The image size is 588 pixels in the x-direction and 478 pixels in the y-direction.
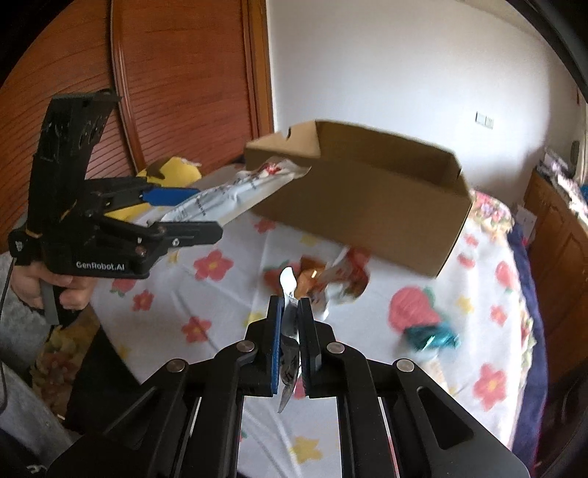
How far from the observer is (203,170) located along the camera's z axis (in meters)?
0.960

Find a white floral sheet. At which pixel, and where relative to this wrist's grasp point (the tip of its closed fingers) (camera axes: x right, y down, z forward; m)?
[206,294], offset (-0.099, 0.024, 0.126)

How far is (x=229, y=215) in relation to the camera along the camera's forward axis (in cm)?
17.4

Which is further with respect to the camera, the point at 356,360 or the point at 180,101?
the point at 180,101

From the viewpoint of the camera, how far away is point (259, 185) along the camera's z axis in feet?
0.592

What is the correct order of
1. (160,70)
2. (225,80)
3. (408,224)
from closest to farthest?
(408,224)
(160,70)
(225,80)

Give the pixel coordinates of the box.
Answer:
[367,198]

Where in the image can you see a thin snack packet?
(289, 290)

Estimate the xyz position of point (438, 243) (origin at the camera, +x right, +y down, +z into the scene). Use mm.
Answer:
(179, 0, 227)

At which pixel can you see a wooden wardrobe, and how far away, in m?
[176, 74], 0.626 m

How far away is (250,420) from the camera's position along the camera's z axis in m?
0.148

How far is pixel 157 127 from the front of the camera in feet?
2.217

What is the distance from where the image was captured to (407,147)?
371 mm

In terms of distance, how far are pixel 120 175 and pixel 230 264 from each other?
712mm

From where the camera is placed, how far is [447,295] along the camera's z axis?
0.234 meters

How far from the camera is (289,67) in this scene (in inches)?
65.07

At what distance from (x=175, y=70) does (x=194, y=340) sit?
0.945m

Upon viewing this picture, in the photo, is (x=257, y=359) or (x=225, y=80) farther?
(x=225, y=80)

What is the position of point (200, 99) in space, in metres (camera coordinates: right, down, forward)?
(-0.378, -0.628, 0.786)

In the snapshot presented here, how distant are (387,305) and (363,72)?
1.943m

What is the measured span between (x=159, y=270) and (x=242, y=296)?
137 millimetres

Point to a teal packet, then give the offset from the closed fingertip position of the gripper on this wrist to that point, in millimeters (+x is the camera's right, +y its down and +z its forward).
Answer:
[430,336], offset (141, 57, 51)
